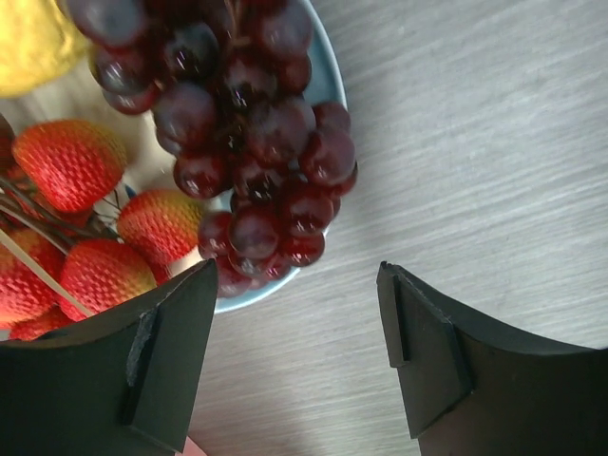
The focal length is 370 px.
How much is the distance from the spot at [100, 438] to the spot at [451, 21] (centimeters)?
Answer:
18.2 cm
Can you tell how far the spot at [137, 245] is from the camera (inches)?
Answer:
6.4 in
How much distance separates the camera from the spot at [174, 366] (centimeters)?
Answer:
10.3 cm
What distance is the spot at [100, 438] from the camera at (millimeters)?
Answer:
72 mm
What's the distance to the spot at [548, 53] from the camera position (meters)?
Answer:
0.155 m
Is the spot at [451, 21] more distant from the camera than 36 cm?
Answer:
No
